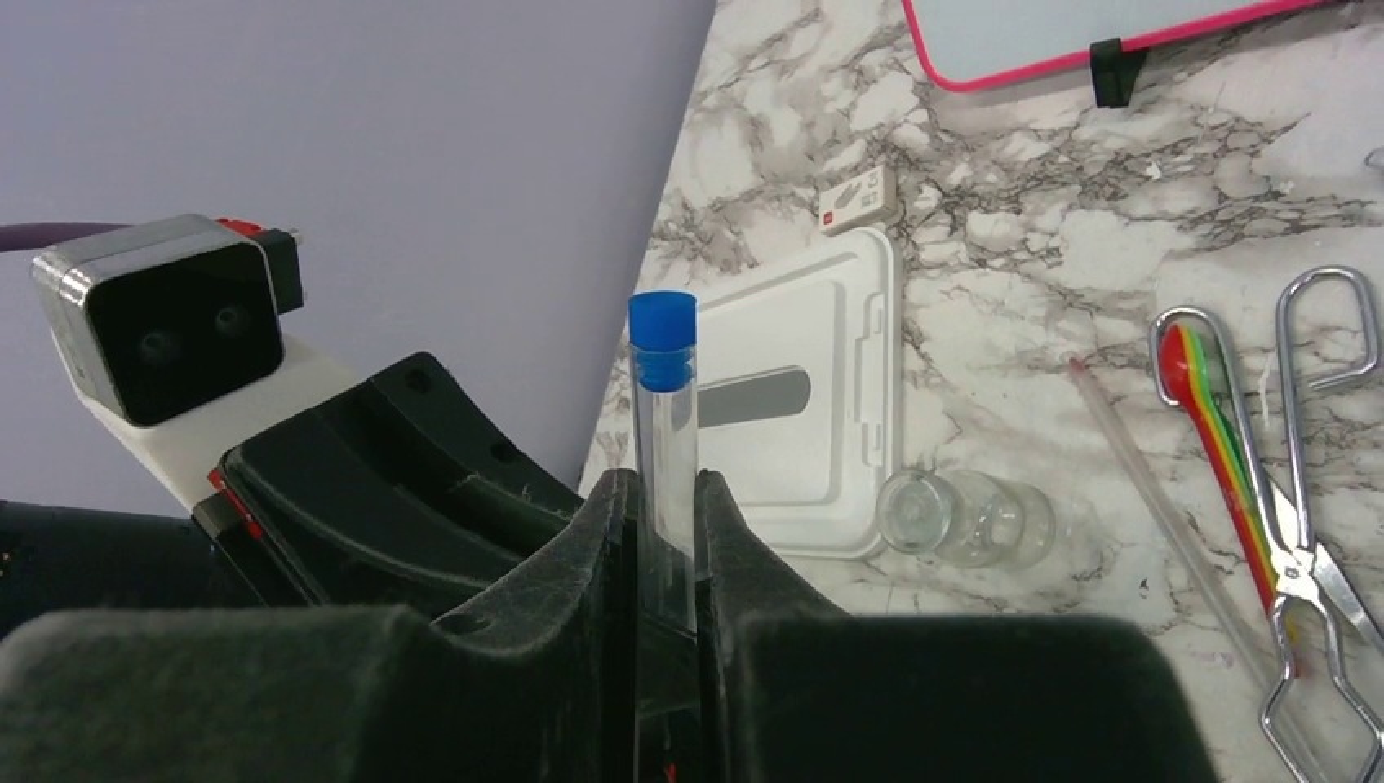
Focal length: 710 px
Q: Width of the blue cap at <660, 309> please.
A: 1.2 cm
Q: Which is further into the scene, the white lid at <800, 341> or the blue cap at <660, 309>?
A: the white lid
